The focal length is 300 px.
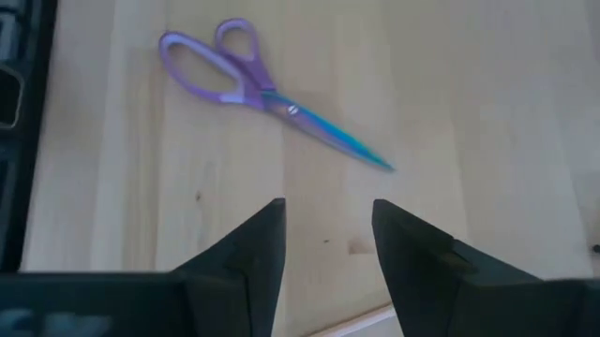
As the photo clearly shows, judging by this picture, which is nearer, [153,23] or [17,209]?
[17,209]

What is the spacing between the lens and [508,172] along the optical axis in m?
0.238

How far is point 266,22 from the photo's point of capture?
25.5cm

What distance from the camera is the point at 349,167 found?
232 millimetres

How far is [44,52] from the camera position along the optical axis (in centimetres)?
23.9

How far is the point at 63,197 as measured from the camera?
0.710 ft

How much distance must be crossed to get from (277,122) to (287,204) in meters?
0.065

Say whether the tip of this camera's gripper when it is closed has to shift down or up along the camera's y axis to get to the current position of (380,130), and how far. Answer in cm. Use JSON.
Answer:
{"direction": "up", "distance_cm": 4.7}

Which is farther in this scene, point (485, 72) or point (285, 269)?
point (485, 72)

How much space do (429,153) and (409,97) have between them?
49mm

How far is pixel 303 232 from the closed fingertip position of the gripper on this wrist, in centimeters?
11.5

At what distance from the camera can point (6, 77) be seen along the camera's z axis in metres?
0.208

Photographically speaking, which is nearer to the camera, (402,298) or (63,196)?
(402,298)

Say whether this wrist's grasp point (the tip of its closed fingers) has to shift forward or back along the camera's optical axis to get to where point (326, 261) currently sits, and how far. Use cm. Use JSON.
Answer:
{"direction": "forward", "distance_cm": 10.7}

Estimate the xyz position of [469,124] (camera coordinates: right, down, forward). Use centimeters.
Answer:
(13.9, -3.4, 24.5)

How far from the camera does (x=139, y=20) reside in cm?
25.0

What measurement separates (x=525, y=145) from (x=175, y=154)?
0.917 feet

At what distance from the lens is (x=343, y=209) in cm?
22.5

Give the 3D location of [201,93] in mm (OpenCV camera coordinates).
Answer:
(-77, -57, 235)

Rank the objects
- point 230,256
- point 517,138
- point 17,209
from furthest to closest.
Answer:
point 517,138 → point 17,209 → point 230,256

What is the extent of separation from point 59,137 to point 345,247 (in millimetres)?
230

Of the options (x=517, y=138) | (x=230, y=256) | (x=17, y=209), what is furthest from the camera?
(x=517, y=138)

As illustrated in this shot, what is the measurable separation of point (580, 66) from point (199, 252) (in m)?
0.356

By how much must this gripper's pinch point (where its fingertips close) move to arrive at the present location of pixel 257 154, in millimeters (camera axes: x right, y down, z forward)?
(-43, -27, 121)

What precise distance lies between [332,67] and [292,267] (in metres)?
0.161

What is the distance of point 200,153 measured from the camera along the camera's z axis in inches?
8.99

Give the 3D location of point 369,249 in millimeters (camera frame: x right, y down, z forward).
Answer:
(51, 61, 220)
